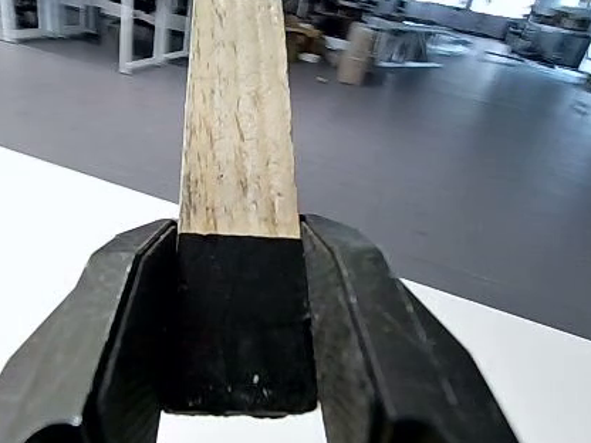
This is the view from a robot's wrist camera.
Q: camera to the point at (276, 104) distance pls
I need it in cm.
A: Maybe 11.1 cm.
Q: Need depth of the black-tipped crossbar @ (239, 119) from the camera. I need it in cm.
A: The depth is 10.7 cm.
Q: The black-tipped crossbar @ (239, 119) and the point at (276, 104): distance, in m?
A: They're about 0.011 m apart.
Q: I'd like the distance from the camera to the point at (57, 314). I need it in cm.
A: I'd estimate 6.1 cm.
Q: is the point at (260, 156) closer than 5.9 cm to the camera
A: No.
